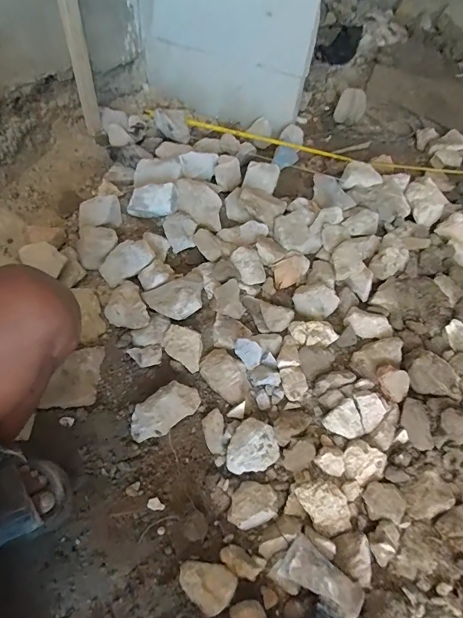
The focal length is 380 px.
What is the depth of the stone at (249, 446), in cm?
60.2
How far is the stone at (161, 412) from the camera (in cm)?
62.9
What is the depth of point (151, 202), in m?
0.861
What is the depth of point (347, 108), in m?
1.220
